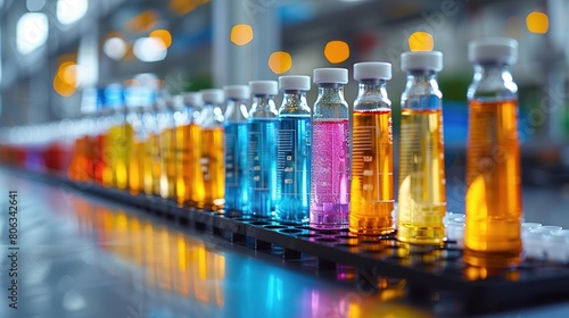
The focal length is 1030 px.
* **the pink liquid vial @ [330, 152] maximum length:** 1.9 in
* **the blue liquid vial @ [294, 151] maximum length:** 1.9 in
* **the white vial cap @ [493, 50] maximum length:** 0.5 in
